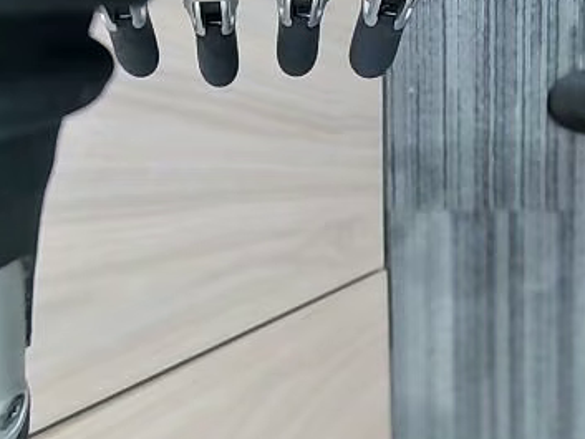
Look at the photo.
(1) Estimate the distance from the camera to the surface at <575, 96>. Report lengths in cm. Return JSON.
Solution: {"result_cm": 61.6}
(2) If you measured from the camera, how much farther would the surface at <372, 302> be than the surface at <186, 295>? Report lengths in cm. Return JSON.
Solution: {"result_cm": 28.8}
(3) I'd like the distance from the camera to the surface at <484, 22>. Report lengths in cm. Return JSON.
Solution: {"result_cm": 64.4}
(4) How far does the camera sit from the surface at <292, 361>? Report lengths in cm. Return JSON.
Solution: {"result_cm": 50.9}
